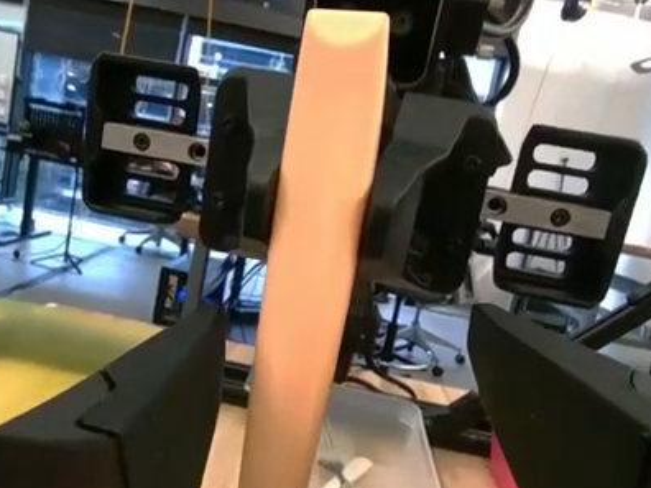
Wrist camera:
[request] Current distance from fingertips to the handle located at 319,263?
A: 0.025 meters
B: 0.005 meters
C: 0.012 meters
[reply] A
